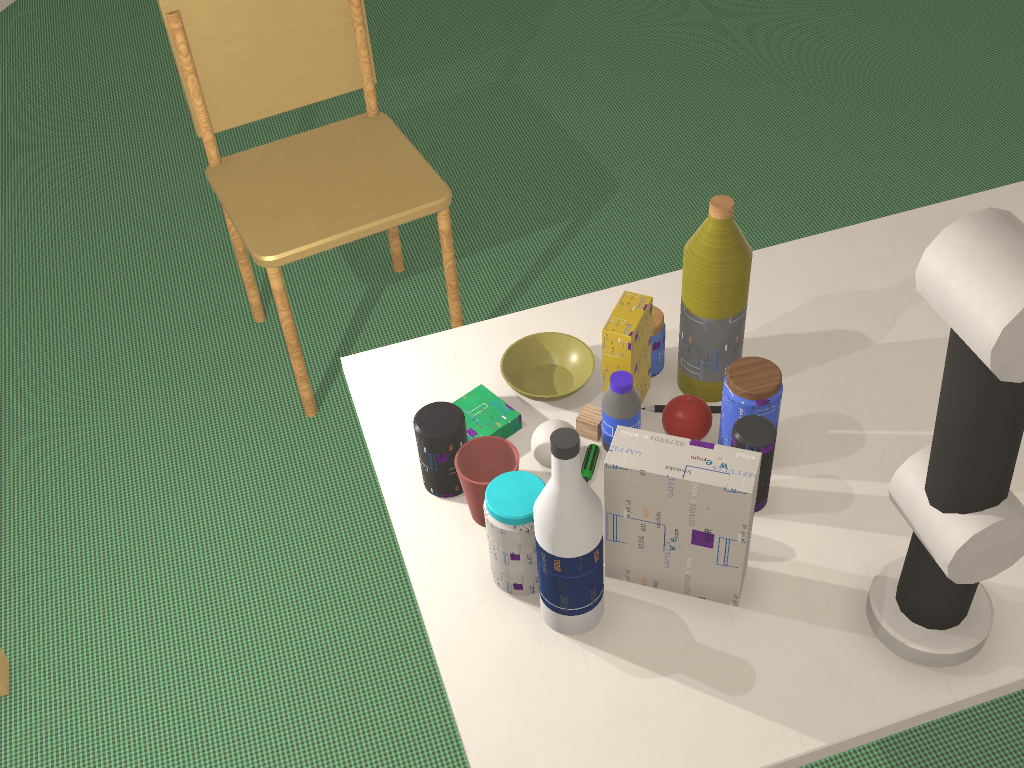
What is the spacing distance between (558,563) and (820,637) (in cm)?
33.0

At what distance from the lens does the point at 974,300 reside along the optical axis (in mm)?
954

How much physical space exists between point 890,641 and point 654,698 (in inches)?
10.87

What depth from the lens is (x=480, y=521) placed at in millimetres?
1475

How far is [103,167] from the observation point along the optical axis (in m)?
3.43

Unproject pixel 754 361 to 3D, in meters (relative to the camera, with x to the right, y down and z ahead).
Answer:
(0.308, -0.029, 1.461)

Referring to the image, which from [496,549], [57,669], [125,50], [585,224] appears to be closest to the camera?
[496,549]

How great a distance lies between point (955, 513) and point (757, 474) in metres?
0.21

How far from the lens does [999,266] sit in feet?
3.11

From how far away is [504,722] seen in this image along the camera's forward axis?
1282mm

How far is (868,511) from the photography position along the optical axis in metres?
1.46

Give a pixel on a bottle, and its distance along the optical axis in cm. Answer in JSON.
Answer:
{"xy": [569, 542], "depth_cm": 123.4}

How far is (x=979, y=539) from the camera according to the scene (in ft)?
3.75

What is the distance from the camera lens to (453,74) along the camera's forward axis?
3692 millimetres

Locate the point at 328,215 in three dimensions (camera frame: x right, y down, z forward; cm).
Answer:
(-38.1, -35.0, 239.0)

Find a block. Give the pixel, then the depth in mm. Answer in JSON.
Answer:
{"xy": [590, 423], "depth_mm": 1557}

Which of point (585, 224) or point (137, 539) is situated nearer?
point (137, 539)

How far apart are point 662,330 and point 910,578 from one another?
50.4 centimetres

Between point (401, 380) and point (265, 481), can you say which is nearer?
point (401, 380)
